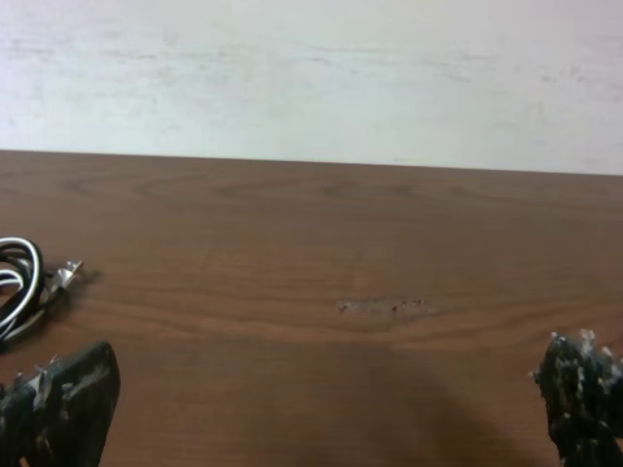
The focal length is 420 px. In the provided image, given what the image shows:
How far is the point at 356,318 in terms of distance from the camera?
0.340m

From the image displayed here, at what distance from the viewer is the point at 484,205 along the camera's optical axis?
1.647ft

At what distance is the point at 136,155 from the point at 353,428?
515 mm

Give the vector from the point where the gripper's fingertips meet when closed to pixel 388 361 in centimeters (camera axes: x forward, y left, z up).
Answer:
(20.8, -5.4, -5.8)

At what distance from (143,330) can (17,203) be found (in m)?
0.288

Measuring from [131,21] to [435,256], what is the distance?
1.532ft

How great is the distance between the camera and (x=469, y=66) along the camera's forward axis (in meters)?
0.528

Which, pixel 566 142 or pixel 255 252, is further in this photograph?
pixel 566 142

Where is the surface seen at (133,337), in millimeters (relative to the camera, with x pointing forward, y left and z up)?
(320, 134, -79)

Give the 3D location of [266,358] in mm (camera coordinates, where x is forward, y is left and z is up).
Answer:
(304, 32, -90)

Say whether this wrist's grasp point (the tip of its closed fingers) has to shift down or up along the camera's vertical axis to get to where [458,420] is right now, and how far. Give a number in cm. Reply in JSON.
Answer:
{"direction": "down", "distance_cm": 8.4}

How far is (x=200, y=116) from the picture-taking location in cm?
58.7

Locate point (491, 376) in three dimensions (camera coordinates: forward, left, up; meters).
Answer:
(0.292, -0.127, -0.101)

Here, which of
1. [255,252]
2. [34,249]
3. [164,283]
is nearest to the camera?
[34,249]

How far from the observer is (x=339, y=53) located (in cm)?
53.2

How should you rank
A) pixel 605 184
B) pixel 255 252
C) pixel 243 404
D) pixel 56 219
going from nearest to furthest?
1. pixel 243 404
2. pixel 255 252
3. pixel 56 219
4. pixel 605 184

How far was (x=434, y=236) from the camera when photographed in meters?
0.442

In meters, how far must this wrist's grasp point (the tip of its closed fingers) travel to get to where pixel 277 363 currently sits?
0.216

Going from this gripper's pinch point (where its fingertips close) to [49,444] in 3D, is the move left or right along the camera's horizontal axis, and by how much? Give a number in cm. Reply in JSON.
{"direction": "left", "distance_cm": 4.9}

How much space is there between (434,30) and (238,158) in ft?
1.012

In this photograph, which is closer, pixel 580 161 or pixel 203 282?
pixel 203 282

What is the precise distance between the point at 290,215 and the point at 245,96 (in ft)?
0.659

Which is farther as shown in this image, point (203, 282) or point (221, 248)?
point (221, 248)

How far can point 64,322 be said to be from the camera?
0.332 m

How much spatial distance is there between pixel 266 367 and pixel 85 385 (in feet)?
0.740

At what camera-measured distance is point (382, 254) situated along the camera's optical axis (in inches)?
16.27

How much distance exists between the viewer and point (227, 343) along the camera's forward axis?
316mm
